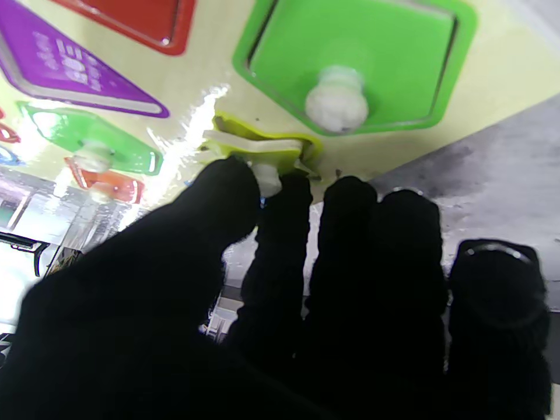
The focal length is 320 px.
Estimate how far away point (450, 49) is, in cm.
6.2
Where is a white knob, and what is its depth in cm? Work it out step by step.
Position in the image: (336, 100)
Endpoints: (324, 128), (357, 72)
Size in pixels = √((357 − 324)² + (128 − 72)²) = 65 px
Real size ≈ 1.4 cm
Depth = focal length × real size / size in pixels = 320 × 1.4 / 65 = 6.9 cm
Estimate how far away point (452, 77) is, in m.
0.068
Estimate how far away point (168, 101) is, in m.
0.096
